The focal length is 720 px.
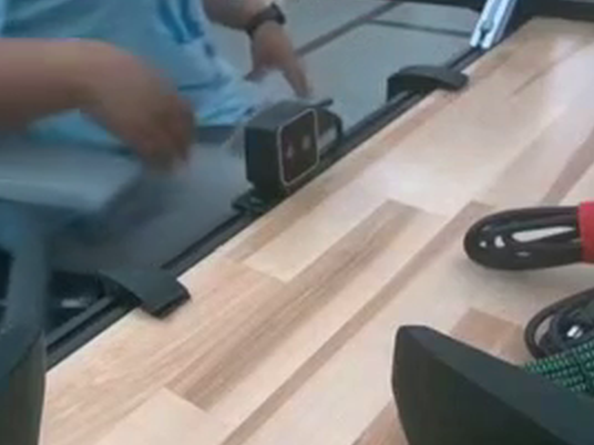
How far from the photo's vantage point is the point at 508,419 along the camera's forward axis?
3.29 inches

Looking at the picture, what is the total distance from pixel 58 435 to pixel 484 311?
0.22m

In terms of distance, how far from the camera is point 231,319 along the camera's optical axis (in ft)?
1.25

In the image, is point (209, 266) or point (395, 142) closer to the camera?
point (209, 266)

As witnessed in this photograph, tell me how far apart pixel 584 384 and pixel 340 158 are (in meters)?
0.26

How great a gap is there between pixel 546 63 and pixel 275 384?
45.7 cm

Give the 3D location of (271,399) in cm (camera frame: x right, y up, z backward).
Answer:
(-1.3, -8.2, -33.5)

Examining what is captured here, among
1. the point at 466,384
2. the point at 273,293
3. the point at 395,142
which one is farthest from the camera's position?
the point at 395,142

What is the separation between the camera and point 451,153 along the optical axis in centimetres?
53.7

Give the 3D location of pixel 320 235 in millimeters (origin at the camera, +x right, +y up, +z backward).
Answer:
(12, -8, -450)

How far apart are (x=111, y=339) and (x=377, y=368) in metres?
0.13

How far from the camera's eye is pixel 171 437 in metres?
0.31

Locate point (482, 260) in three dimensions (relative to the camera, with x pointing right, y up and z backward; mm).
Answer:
(96, -20, -414)

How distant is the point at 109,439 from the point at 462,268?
216mm

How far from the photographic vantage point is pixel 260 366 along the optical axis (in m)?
0.35

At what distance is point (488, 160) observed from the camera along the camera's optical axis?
1.738ft

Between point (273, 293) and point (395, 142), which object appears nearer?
point (273, 293)

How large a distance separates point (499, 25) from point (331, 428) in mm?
522

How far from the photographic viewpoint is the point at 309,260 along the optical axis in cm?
42.9

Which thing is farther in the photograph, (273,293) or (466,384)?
(273,293)

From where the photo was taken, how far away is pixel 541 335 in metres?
0.36

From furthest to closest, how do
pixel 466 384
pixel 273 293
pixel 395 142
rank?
pixel 395 142, pixel 273 293, pixel 466 384

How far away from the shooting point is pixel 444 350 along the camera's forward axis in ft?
0.33
